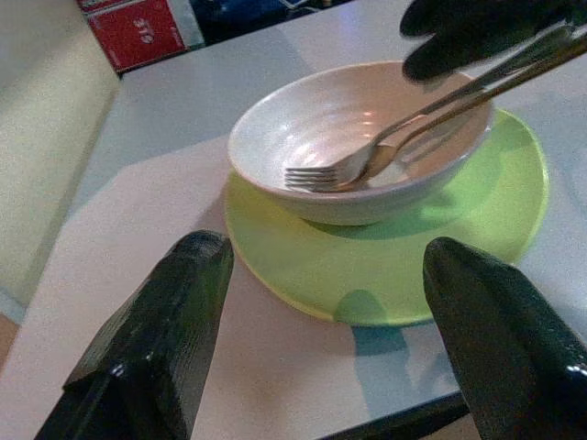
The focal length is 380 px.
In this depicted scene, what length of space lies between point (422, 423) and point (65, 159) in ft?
1.548

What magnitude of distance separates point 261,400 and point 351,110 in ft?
0.675

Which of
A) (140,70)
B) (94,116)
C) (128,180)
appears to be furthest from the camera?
(140,70)

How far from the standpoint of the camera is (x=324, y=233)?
23.8 centimetres

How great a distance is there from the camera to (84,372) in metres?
0.057

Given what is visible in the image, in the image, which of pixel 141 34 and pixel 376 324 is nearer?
pixel 376 324

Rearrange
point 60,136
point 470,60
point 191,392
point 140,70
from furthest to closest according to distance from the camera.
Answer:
1. point 140,70
2. point 60,136
3. point 470,60
4. point 191,392

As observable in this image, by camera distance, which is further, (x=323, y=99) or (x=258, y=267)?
(x=323, y=99)

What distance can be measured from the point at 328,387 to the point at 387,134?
0.170 metres

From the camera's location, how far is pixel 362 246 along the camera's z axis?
224mm

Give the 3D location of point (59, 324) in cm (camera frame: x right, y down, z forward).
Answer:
(-16.4, 7.2, 25.9)

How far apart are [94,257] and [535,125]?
35.7 cm

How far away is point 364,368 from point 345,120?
17.9 cm

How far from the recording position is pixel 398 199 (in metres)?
0.184

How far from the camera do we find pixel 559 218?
0.213 meters

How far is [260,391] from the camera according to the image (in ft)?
0.616

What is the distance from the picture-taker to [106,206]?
0.355 metres

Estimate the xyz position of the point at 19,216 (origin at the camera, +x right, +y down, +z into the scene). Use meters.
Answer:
(-0.259, -0.003, 0.351)

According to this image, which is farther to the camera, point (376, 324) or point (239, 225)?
point (239, 225)

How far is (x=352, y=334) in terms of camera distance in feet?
0.644

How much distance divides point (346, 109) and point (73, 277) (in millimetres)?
248

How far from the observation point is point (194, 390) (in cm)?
7.3

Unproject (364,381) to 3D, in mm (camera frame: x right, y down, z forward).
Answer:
(33, 78, 179)
